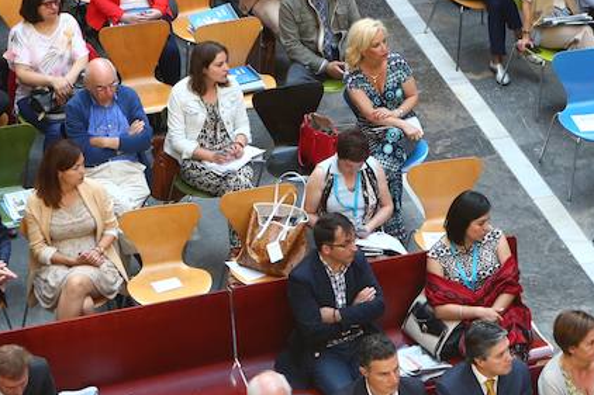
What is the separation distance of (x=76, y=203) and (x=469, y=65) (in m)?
3.65

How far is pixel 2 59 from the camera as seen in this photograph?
9.62 m

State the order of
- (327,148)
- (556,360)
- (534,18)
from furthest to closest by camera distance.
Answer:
1. (534,18)
2. (327,148)
3. (556,360)

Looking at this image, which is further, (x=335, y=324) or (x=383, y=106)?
(x=383, y=106)

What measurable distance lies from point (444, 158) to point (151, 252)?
229cm

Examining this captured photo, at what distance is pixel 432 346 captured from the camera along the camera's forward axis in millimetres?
7564

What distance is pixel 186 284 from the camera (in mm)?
8186

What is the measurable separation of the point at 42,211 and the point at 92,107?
978 mm

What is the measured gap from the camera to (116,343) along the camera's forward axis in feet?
24.5

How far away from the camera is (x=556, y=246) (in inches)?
354

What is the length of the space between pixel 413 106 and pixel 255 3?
1.67m

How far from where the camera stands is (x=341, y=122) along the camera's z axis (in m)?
10.1

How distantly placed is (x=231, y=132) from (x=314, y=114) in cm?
48

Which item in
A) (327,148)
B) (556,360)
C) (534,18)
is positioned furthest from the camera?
(534,18)

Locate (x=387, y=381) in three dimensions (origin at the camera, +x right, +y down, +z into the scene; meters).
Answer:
(0.36, 0.73, 6.63)

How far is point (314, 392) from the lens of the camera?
24.6 feet

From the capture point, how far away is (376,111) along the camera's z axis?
29.2ft

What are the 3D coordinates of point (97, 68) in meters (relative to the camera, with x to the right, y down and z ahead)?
(-1.03, -0.67, 8.52)

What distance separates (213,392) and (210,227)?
194cm

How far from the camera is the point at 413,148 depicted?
29.7 feet

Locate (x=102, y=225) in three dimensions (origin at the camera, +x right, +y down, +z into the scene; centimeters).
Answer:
(-94, 13, 799)

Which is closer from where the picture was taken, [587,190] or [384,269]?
[384,269]

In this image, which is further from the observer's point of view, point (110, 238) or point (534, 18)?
point (534, 18)
